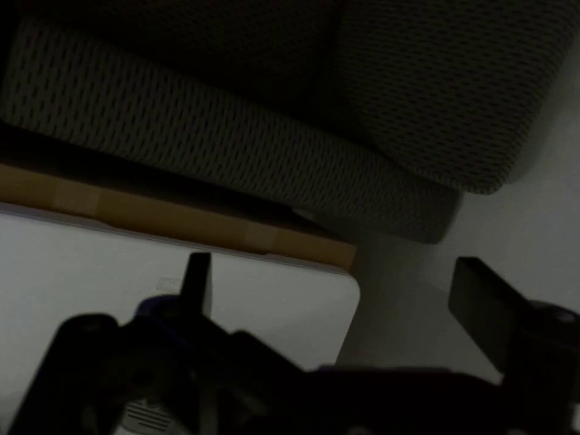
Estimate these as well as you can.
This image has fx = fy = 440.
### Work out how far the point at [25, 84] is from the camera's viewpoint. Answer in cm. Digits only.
47.3

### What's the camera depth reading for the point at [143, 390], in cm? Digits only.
11.1

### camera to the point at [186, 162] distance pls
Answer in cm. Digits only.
58.1

